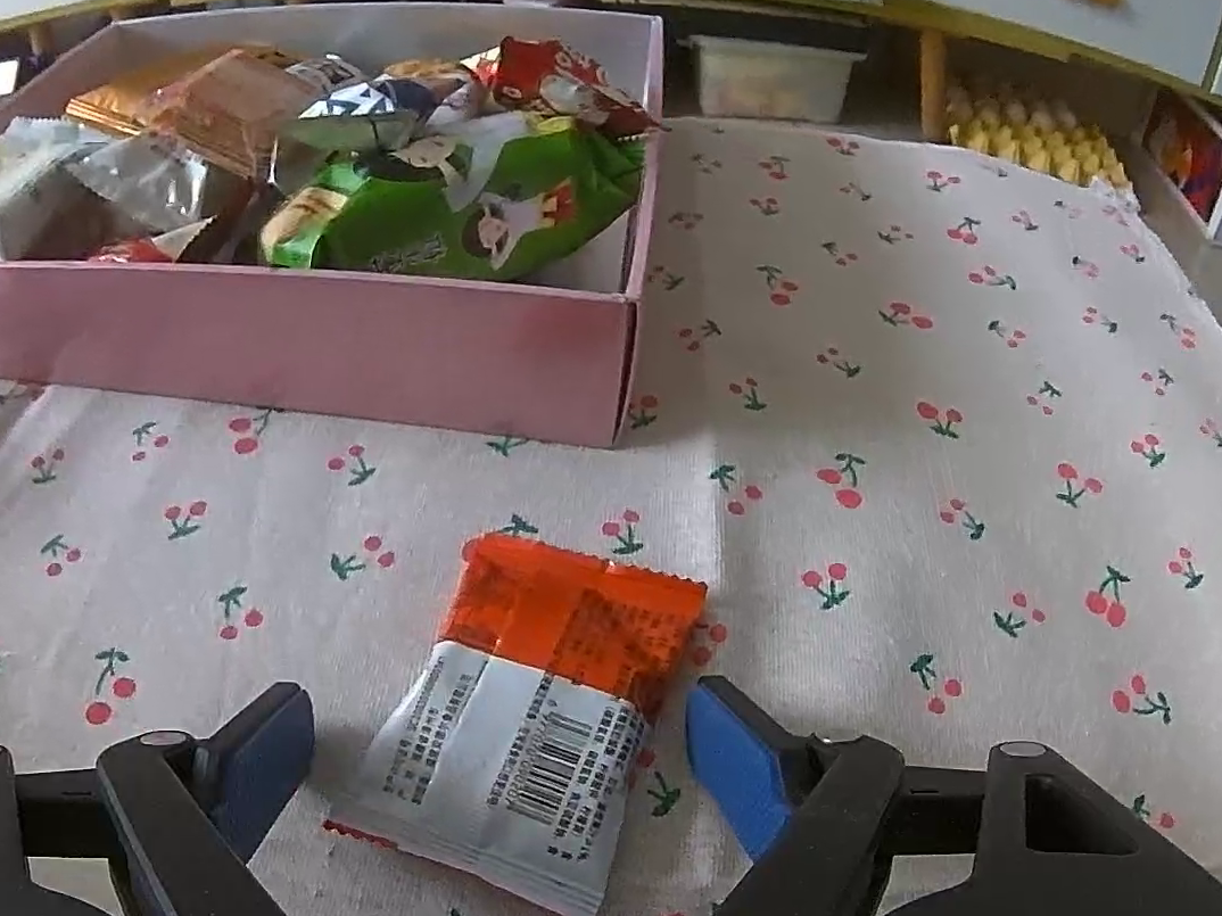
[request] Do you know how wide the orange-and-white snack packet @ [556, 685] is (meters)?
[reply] 0.043m
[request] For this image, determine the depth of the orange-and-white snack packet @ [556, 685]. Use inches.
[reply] 6.1in
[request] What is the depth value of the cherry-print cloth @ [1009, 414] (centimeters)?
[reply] 20.8cm
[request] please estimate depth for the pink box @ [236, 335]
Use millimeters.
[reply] 201mm
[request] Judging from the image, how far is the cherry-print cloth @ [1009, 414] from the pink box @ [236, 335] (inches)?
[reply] 8.2in
